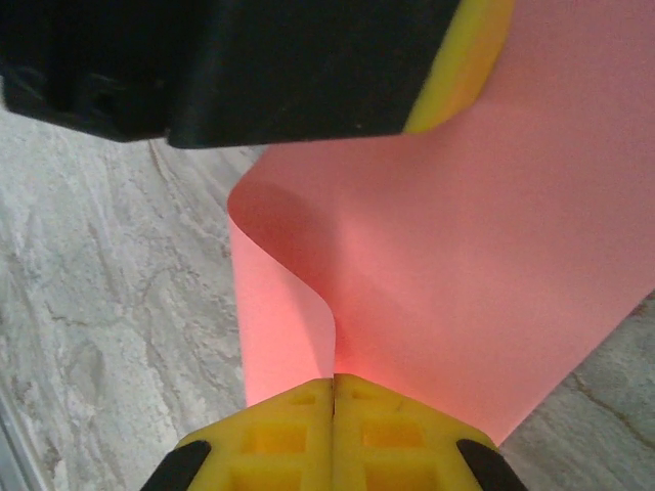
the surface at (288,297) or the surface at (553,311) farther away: The surface at (288,297).
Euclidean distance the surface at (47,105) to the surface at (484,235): 82 mm.
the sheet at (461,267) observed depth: 92 mm.
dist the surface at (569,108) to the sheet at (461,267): 39 mm.
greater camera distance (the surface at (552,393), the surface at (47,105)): The surface at (552,393).
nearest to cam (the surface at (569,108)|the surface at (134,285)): The surface at (569,108).
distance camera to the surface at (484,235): 89 mm.
